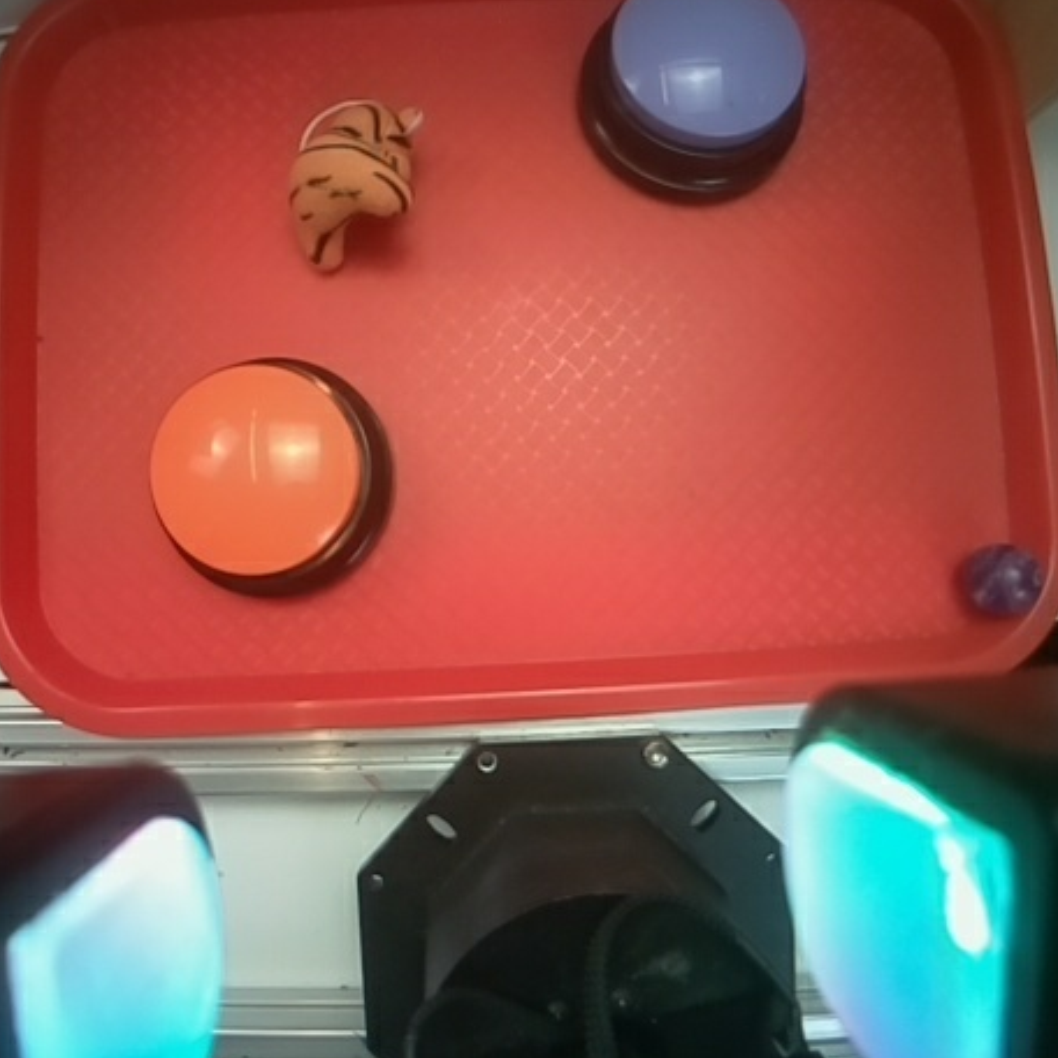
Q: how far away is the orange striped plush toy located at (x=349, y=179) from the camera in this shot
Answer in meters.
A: It's 0.272 m away.
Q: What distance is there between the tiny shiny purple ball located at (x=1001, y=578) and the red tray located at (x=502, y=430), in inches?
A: About 7.8 in, straight-line.
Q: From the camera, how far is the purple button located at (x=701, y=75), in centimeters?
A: The camera is 27.7 cm from the purple button located at (x=701, y=75).
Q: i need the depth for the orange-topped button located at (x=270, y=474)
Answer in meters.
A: Roughly 0.262 m.
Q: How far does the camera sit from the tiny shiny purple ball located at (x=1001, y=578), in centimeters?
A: I'd say 27.9 cm.
